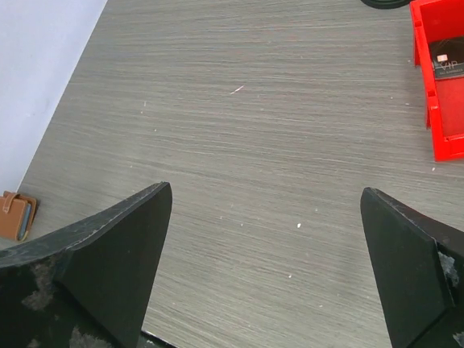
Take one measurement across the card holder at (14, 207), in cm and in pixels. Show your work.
Real size ≈ 8.0 cm
Edge pixels: (5, 238), (18, 194)
Apparent size = √((18 − 5)² + (238 − 194)²) = 46 px
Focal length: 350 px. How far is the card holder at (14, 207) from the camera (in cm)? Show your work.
Depth = focal length × real size / apparent size = 350 × 8.0 / 46 = 60.9 cm
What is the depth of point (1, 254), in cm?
7.9
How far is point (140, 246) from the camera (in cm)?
11.9
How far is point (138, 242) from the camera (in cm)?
11.7
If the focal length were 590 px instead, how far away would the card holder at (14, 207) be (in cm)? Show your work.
Depth = focal length × real size / apparent size = 590 × 8.0 / 46 = 102.6 cm
